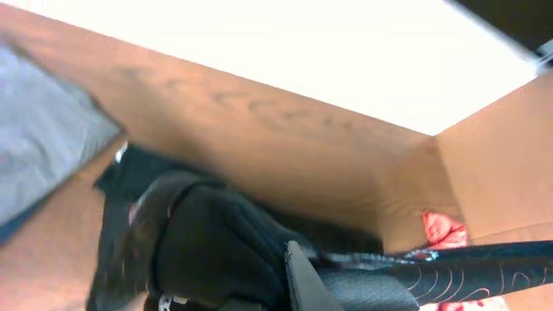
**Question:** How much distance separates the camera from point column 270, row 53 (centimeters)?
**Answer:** 69.1 cm

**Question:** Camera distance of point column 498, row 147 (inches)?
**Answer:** 34.6 in

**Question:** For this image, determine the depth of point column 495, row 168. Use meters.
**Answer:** 0.881 m

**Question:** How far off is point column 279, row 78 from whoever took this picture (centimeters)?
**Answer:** 76.8 cm

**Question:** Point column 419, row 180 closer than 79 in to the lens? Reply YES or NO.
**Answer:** YES

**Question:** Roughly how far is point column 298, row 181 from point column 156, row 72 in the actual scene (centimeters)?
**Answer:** 41.3 cm

